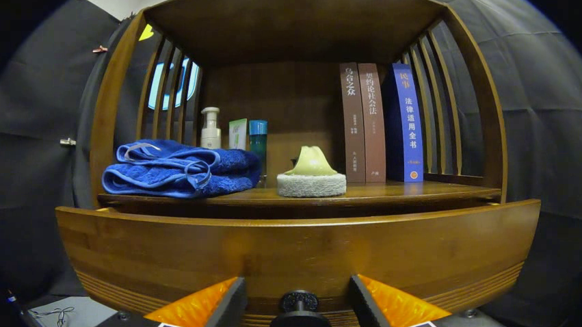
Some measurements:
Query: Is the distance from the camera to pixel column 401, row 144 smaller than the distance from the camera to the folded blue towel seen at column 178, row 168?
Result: No
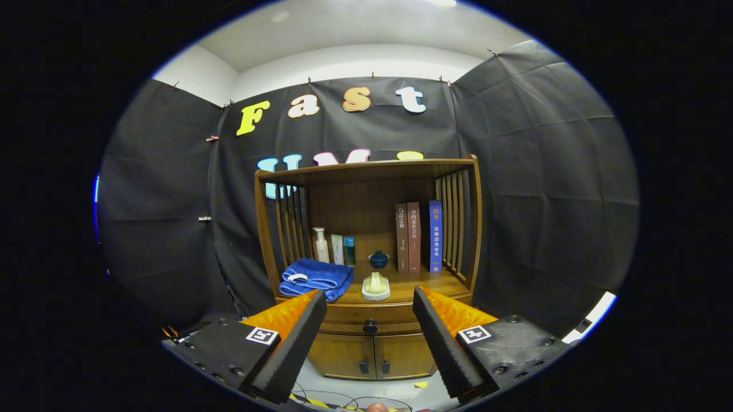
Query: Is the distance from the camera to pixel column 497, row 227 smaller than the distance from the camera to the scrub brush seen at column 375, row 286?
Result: No
